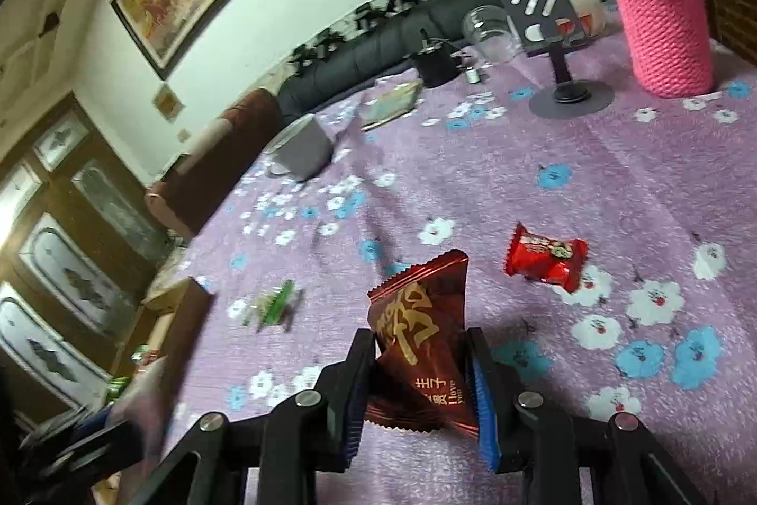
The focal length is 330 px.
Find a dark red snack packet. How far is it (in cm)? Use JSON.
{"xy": [539, 257], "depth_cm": 14.2}
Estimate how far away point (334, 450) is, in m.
0.064
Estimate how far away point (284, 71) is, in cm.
155.4
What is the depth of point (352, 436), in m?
0.074
